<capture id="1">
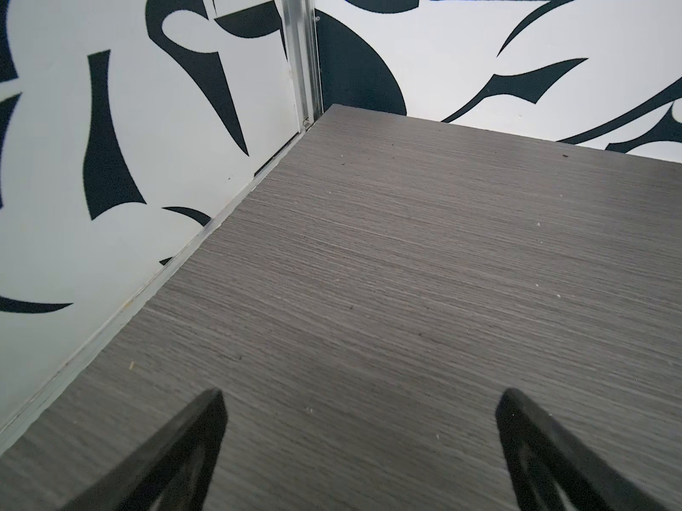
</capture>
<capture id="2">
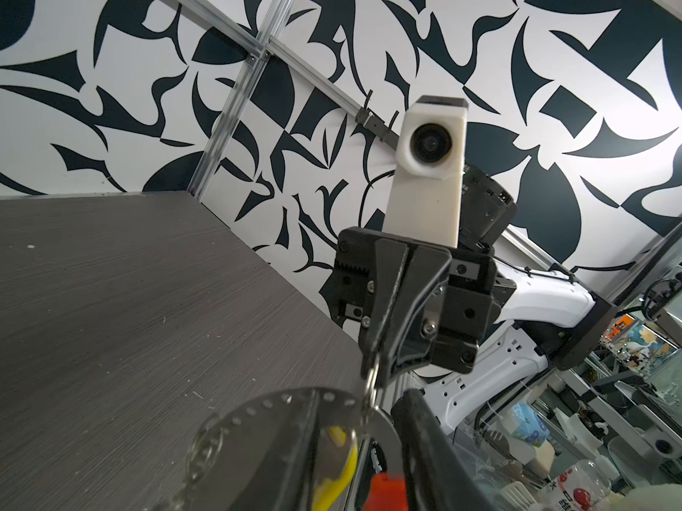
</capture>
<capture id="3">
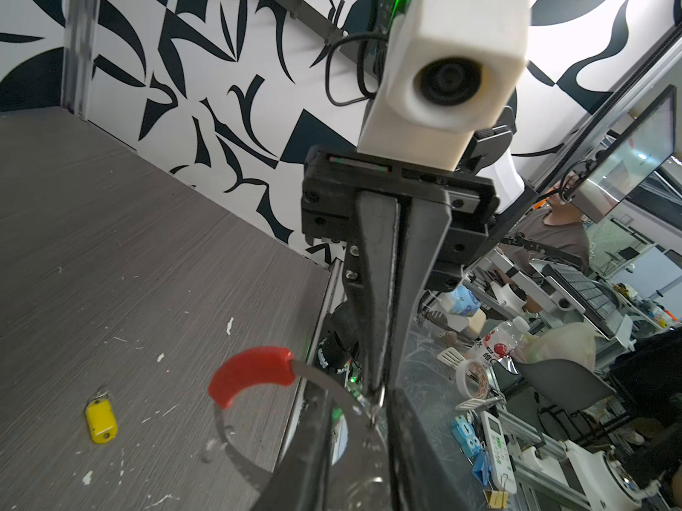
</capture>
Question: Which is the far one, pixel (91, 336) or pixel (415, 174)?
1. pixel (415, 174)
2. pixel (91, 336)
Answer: 2

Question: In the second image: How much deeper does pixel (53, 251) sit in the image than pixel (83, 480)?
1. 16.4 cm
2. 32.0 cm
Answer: 1

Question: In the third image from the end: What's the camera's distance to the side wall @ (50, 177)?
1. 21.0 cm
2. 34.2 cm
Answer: 1

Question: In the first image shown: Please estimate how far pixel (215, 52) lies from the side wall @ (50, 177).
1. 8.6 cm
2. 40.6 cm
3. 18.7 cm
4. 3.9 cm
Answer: 3

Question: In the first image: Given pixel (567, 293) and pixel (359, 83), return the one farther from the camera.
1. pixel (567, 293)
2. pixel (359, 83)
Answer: 2

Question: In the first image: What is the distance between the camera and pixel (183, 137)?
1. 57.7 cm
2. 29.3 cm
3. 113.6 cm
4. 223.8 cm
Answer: 2

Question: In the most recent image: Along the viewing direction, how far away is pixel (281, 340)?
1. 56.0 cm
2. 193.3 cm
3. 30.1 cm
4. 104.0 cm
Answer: 1

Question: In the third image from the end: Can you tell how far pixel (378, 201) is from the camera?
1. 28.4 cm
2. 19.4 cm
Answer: 1

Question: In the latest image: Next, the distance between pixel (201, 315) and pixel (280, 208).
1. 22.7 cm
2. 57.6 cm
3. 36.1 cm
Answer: 3

